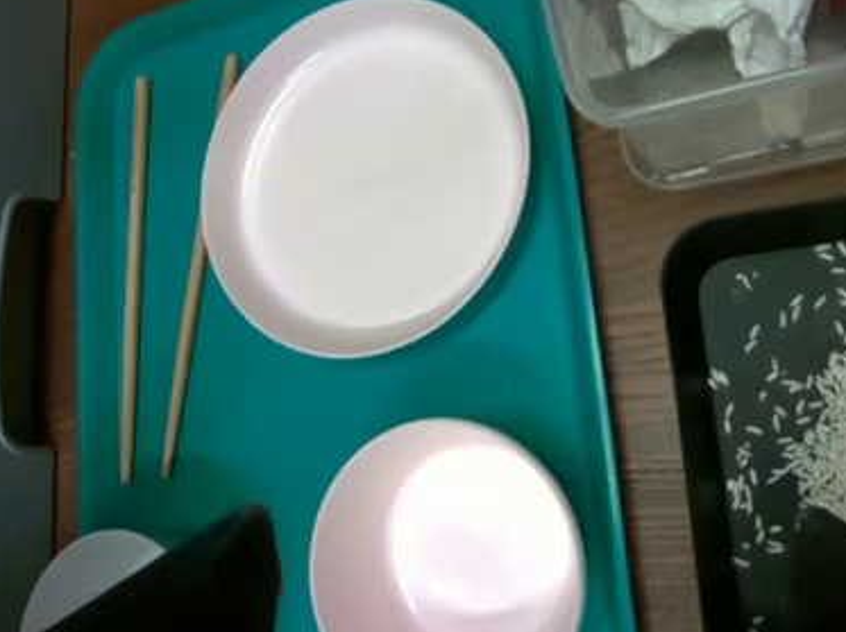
Prompt: The gripper needs to line up with the teal tray at 286,406; what side-to-side move does that take, in meters?
Response: Left 0.128 meters.

Prompt: Quick check: fingertips to the white plate at 366,173, along the approach axis, how far, in meters?
Response: 0.298 meters.

Prompt: The white plate at 366,173, left or right of the fingertips, and how much, in meters?
Response: Left 0.087 meters.

